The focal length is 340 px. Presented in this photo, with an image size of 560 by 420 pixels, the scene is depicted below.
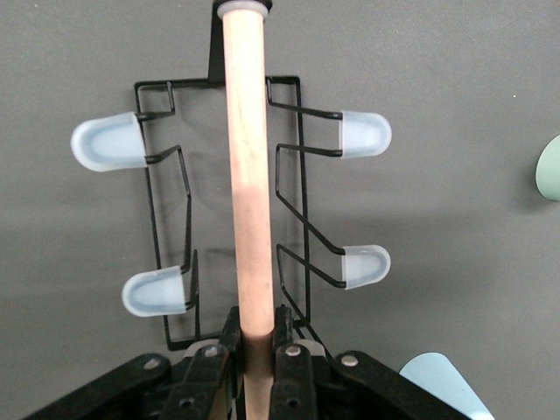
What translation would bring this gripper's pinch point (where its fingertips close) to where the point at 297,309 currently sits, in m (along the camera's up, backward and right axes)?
(-0.035, -0.179, 0.026)

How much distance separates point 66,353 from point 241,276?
0.887 ft

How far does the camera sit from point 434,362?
0.372 metres

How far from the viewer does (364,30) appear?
0.968ft

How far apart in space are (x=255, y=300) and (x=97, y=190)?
21.2 cm

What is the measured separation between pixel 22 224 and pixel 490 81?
1.454 ft

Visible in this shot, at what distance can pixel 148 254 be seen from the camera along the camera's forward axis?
30.0cm

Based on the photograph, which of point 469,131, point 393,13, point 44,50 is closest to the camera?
point 44,50

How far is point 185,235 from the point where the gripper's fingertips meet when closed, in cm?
16.2

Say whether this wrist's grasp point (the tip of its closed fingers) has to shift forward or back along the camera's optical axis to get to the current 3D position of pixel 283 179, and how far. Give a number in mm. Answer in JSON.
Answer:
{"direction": "forward", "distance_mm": 147}

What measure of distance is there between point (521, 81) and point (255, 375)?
15.00 inches

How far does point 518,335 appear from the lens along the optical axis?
1.381 feet

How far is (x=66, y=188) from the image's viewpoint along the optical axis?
0.273 metres

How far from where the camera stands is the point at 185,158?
0.288 m

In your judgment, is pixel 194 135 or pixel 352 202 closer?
pixel 194 135

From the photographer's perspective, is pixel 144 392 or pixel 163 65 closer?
pixel 144 392

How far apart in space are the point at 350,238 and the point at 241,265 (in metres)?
0.226

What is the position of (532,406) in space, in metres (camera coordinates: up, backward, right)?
(-0.260, -0.455, 0.336)

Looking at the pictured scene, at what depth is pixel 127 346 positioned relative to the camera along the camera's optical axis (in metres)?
0.315

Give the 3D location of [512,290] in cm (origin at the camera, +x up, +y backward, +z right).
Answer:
(-9.1, -40.2, 27.5)

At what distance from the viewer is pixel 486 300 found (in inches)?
15.59

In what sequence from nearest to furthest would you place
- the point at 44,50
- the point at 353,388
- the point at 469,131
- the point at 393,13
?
the point at 353,388
the point at 44,50
the point at 393,13
the point at 469,131

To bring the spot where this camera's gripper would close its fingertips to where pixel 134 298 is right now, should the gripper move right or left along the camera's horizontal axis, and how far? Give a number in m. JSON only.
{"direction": "left", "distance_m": 0.050}

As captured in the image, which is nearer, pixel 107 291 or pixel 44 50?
pixel 44 50

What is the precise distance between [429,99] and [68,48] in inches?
12.17

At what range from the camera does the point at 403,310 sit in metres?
0.374

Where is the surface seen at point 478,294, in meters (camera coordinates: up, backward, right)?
(-0.094, -0.391, 0.227)
